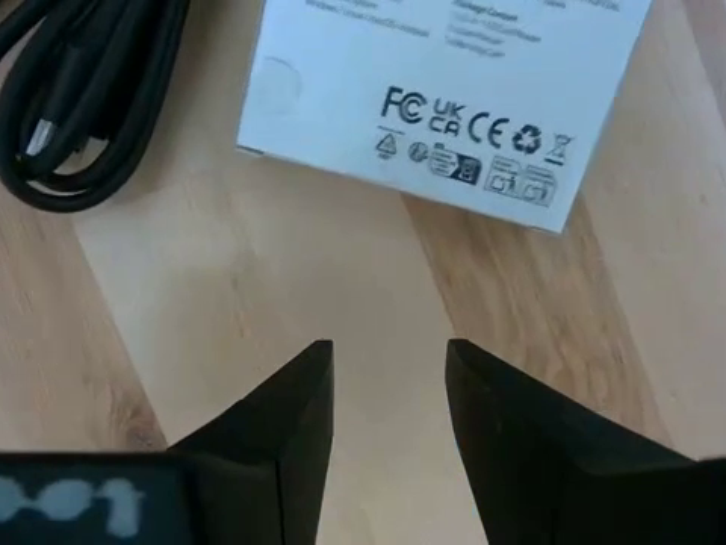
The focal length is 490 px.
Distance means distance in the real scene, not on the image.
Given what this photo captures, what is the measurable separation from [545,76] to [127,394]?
0.447 ft

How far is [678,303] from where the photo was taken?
0.141m

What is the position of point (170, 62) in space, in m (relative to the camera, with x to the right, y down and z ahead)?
(-0.048, -0.052, 0.120)

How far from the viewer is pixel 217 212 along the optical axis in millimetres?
135

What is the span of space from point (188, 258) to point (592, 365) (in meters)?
0.118

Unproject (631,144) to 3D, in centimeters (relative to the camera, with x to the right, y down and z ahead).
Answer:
(7.5, -3.6, 13.8)

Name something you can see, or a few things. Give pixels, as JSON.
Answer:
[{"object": "black cord", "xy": [76, 91]}]

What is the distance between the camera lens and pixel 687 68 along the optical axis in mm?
138

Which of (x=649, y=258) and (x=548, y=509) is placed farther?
(x=649, y=258)

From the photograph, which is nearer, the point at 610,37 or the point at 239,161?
the point at 610,37

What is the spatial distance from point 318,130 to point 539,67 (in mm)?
53

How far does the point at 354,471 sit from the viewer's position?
0.458 feet

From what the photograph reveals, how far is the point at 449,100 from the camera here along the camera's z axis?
11.5 cm

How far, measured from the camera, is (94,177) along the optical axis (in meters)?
0.117

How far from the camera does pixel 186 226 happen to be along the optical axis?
0.441ft

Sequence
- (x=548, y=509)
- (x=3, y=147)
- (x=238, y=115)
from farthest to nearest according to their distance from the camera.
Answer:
(x=238, y=115) > (x=3, y=147) > (x=548, y=509)

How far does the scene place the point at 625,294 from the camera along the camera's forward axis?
140 mm

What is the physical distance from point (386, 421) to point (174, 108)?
10.5 cm
